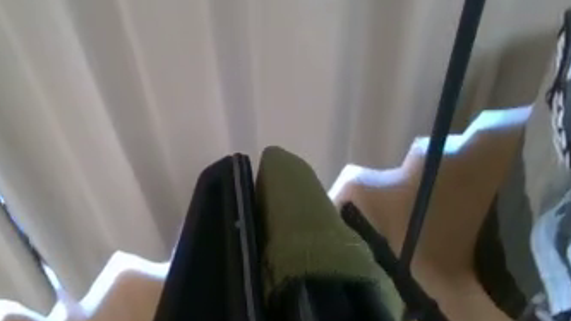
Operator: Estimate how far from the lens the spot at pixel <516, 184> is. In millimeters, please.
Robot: 932 mm
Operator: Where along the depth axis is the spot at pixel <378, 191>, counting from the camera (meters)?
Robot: 1.262 m
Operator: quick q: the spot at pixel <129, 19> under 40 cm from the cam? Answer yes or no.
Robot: no
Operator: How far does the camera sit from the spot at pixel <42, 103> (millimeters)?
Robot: 779 mm
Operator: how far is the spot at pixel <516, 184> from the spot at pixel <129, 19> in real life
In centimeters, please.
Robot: 64.3 cm
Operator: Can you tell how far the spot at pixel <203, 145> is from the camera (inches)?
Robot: 37.8 in
